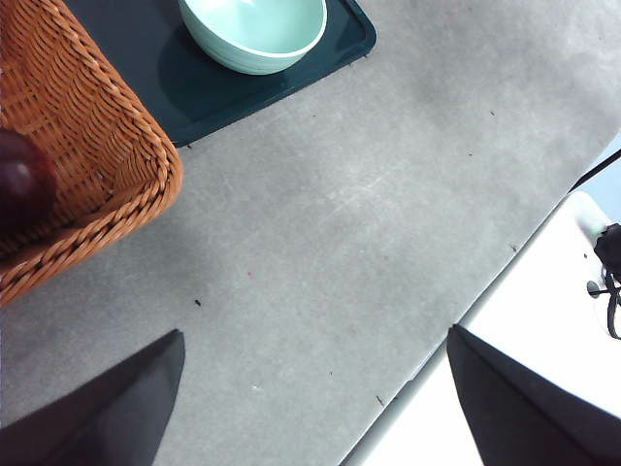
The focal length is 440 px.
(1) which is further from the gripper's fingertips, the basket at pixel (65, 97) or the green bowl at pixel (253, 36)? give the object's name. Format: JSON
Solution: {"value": "green bowl"}
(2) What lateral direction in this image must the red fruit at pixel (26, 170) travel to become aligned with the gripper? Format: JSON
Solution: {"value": "right"}
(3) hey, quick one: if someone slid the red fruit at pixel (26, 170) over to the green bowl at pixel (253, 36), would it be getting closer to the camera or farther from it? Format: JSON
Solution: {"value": "farther"}
